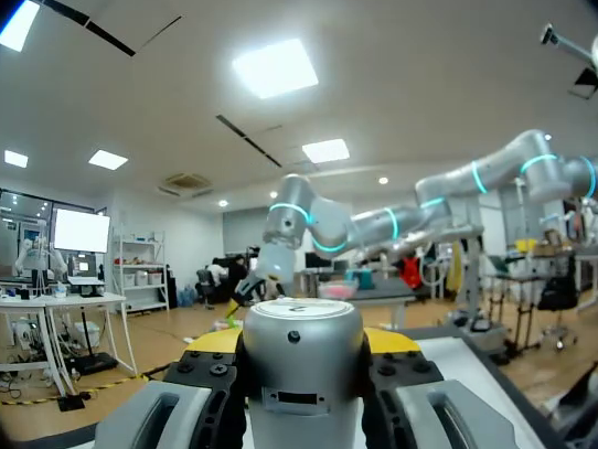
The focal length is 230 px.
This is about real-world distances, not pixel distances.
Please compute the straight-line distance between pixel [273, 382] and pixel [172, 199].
576 cm.
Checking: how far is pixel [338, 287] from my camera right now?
170 cm.
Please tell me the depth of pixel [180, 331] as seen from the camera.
286 cm.
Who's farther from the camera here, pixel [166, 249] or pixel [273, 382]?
Pixel [166, 249].
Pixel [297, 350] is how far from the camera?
7 cm.
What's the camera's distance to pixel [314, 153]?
345 cm.
